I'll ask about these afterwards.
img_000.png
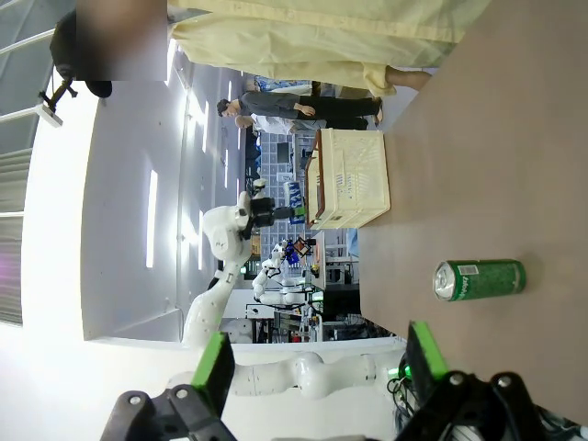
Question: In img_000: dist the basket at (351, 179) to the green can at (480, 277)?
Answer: It comes to 0.57 m.

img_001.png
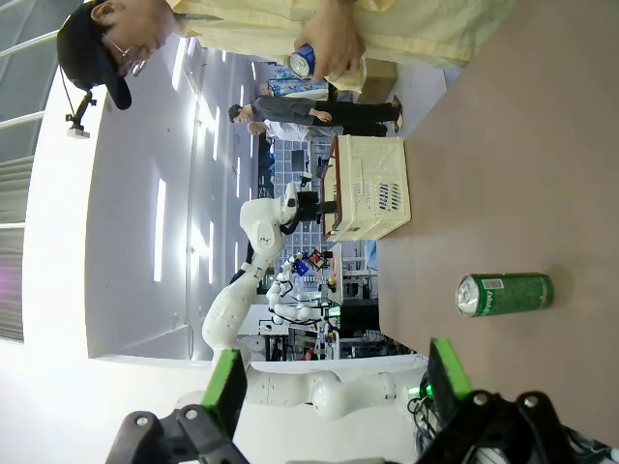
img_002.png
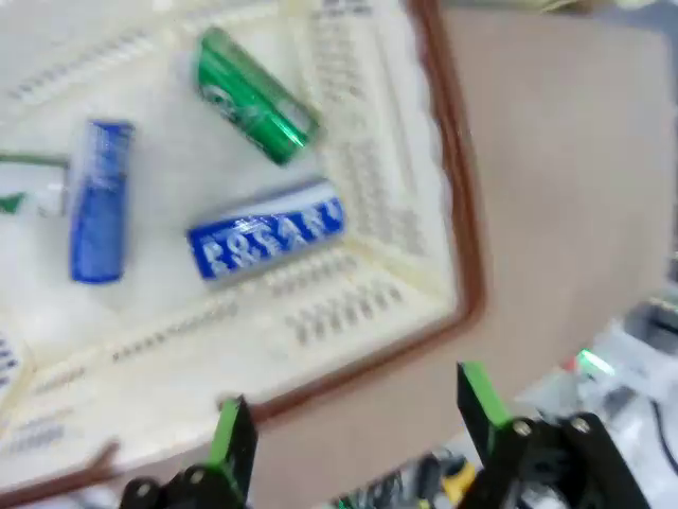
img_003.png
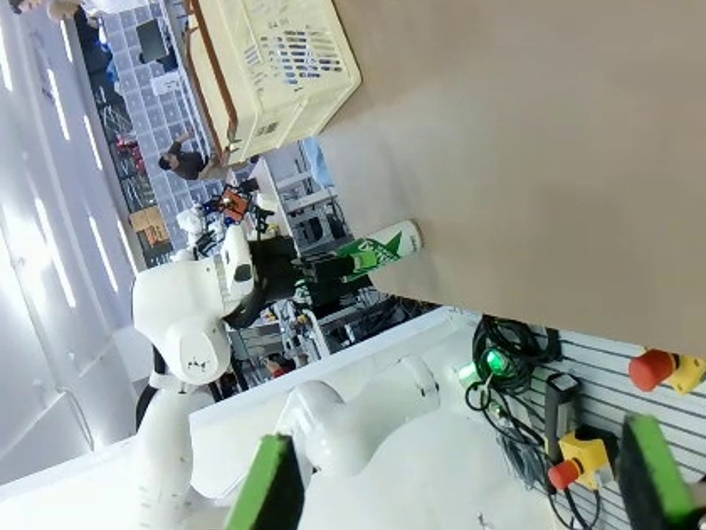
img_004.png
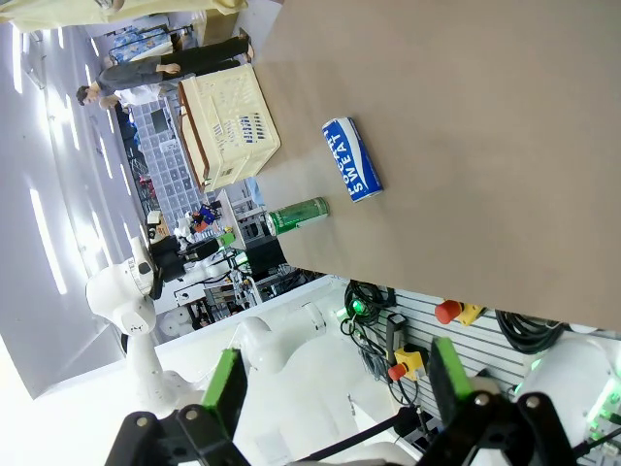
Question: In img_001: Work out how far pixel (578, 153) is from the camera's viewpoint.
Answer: Estimated at 0.32 m.

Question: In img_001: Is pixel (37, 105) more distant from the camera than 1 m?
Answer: yes

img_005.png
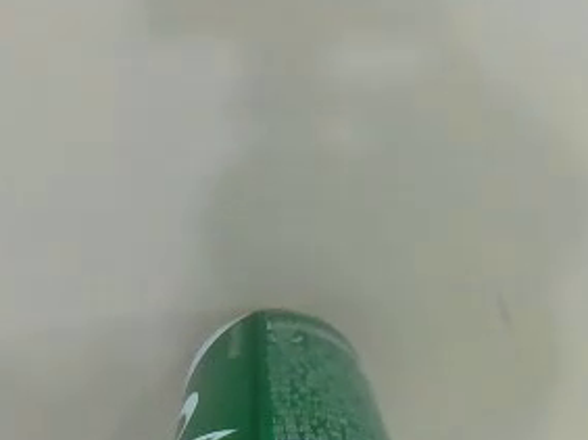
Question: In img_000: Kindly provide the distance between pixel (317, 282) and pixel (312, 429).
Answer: The distance is about 1.47 m.

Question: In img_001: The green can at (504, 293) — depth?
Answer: Roughly 0.36 m.

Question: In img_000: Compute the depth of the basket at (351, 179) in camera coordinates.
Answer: 0.89 m.

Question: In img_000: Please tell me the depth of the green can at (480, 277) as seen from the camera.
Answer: Estimated at 0.36 m.

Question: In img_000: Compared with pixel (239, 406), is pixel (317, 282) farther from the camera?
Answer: yes

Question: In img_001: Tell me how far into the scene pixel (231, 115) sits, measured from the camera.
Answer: Approximately 2.71 m.

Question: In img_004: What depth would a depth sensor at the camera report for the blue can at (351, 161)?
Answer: The blue can at (351, 161) sits about 0.51 m away.

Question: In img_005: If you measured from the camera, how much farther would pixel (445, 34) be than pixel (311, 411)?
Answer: Roughly 0.05 m farther from the camera.

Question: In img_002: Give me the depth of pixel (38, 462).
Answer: It's about 0.18 m away.

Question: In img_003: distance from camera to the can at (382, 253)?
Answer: Approximately 0.88 m.

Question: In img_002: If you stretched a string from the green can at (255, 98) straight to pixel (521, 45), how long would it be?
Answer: approx 0.37 m

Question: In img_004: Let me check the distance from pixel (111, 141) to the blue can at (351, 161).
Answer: 4.91 m or so.

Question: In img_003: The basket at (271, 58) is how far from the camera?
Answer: The depth is 0.80 m.

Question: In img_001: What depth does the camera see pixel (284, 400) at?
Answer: Roughly 1.01 m.

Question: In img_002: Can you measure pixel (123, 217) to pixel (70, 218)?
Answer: roughly 0.06 m

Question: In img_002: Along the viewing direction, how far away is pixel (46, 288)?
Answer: 0.29 m.

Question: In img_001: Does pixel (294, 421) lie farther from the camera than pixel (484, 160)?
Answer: yes

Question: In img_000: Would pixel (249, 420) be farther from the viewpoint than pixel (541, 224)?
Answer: yes

